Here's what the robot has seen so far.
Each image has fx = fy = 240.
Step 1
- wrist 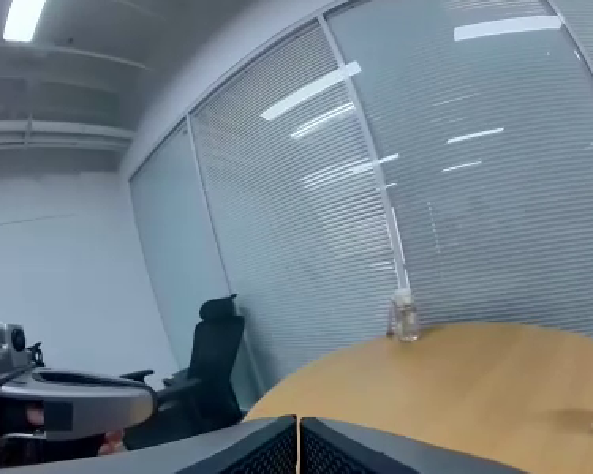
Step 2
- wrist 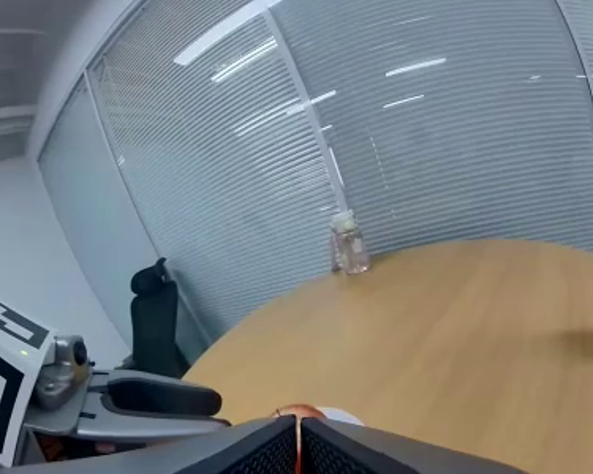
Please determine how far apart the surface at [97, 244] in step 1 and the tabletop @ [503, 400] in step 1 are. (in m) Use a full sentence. The estimated distance from the tabletop @ [503, 400] in step 1 to the surface at [97, 244] in step 1 is 2.73 metres.
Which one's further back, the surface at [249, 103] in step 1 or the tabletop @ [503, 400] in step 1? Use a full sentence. Looking at the surface at [249, 103] in step 1 and the tabletop @ [503, 400] in step 1, the one further back is the surface at [249, 103] in step 1.
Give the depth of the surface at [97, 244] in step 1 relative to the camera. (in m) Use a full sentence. The estimated depth of the surface at [97, 244] in step 1 from the camera is 1.85 metres.
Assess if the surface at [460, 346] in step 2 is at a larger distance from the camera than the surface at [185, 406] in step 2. Yes.
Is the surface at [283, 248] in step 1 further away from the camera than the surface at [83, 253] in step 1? No.
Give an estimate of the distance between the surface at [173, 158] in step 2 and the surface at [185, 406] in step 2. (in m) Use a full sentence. The estimated distance from the surface at [185, 406] in step 2 to the surface at [173, 158] in step 2 is 1.16 metres.
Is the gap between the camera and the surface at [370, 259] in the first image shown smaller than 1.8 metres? Yes.
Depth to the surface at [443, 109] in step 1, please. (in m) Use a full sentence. The surface at [443, 109] in step 1 lies at roughly 0.87 metres from the camera.
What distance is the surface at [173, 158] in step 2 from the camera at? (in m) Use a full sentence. In camera coordinates, the surface at [173, 158] in step 2 has a depth of 1.08 metres.
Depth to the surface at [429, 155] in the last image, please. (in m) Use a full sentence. The surface at [429, 155] in the last image sits 0.76 metres from the camera.
